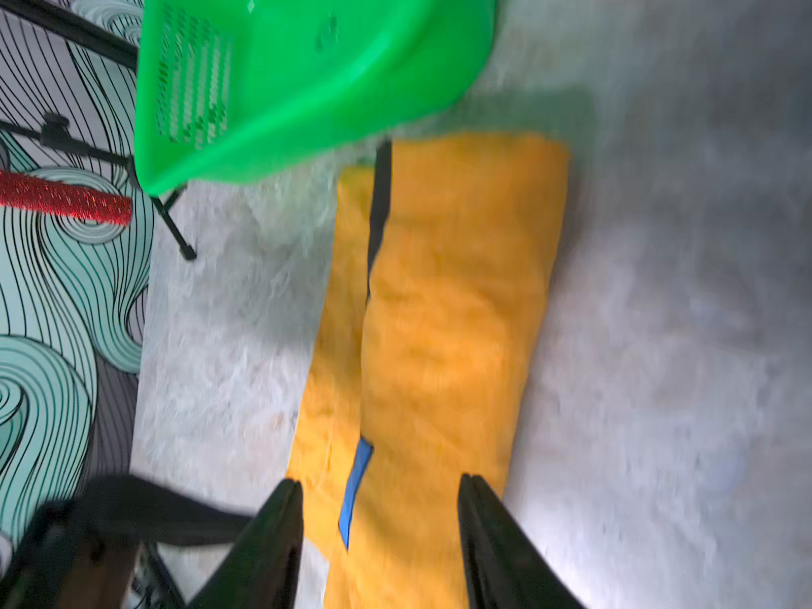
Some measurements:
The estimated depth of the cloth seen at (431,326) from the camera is 6.4 in.
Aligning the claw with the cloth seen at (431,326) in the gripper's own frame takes 1.1 in right and 0.2 in up.
